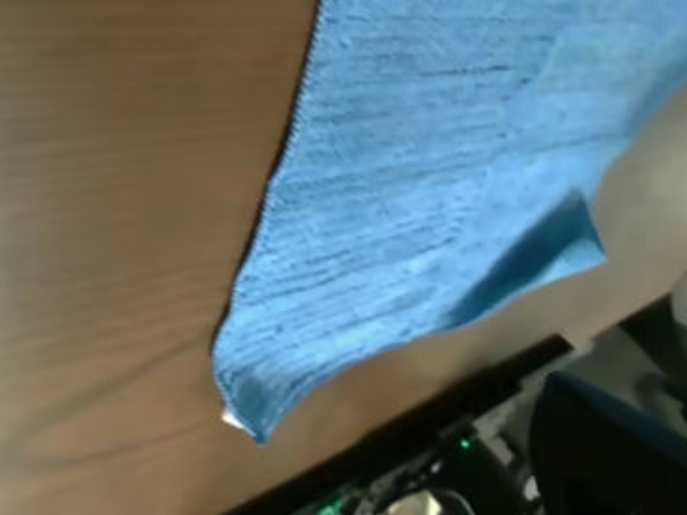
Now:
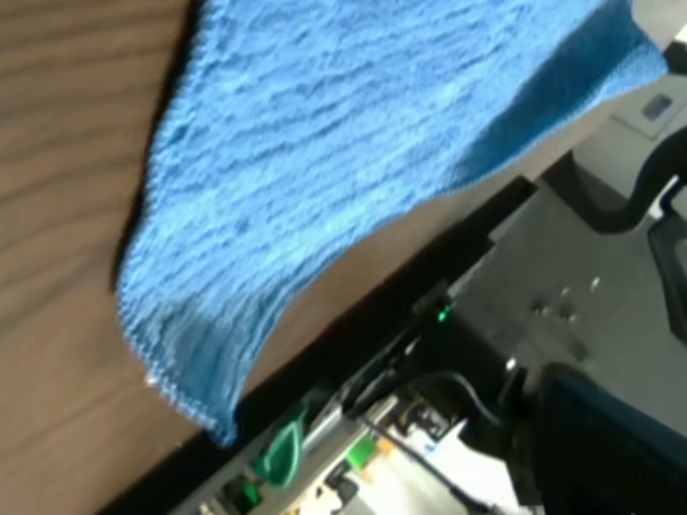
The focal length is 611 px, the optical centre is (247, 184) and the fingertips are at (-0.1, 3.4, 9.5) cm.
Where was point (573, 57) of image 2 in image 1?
[537, 243]
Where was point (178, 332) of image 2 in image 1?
[240, 381]
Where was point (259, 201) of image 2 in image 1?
[289, 316]
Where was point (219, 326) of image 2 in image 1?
[265, 388]
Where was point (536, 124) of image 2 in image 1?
[508, 288]
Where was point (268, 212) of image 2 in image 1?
[295, 324]
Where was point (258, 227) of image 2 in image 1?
[289, 332]
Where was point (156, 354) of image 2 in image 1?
[227, 389]
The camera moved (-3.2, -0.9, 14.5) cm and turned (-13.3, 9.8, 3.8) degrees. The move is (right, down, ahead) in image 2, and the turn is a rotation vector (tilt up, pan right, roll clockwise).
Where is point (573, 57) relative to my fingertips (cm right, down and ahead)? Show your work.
Match in image 1: (537, 243)
Lens distortion: small
Corrected for the turn = (537, 243) rotated by (13.3, -9.8, -3.8) degrees = (417, 86)
Disparity in x = 417 − 573 = -156 px
Pixels from centre = 417 − 247 = 170 px
Depth = (focal length × move right − pixels from centre × move ahead) / disparity = (611 × (-3.2) − 170 × 14.5) / (-156) = (-1955.2 − 2465) / (-156) = -4420.2 / (-156) = 28.3 cm
Right of the camera ≈ 15.3 cm
Down from the camera ≈ -6.0 cm
From the fingertips = (right, down, depth) − fingertips = (15.3, -6.0, 28.3) − (-0.1, 3.4, 9.5) = (15.4, -9.4, 18.8) cm
If I closed now, would that point be between the fingertips? no
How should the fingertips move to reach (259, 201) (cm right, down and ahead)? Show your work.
Match in image 1: (289, 316)
Lens distortion: small
Corrected for the turn = (289, 316) rotated by (13.3, -9.8, -3.8) degrees = (188, 173)
Disparity in x = 188 − 259 = -71 px
Pixels from centre = 188 − 247 = -59 px
Depth = (focal length × move right − pixels from centre × move ahead) / disparity = (611 × (-3.2) − (-59) × 14.5) / (-71) = (-1955.2 − (-855.5)) / (-71) = -1099.7 / (-71) = 15.5 cm
Right of the camera = (x − centre x) × depth / focal length = (259 − 247) × 15.5 / 611 = 0.3 cm
Down from the camera = (y − centre y) × depth / focal length = (201 − 184) × 15.5 / 611 = 0.4 cm
From the fingertips = (right, down, depth) − fingertips = (0.3, 0.4, 15.5) − (-0.1, 3.4, 9.5) = (0.4, -3.0, 6.0) cm
If I closed now, would that point be between the fingertips? no
